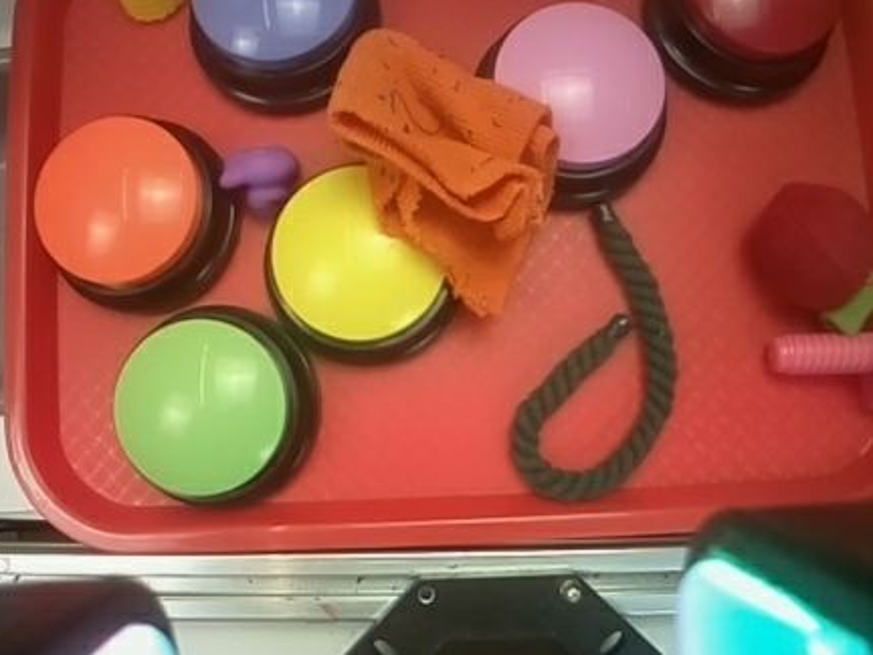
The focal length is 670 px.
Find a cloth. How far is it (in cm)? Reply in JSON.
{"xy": [443, 156], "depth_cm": 23.3}
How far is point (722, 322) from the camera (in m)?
0.295
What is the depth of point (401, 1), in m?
0.304
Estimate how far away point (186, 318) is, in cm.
26.5
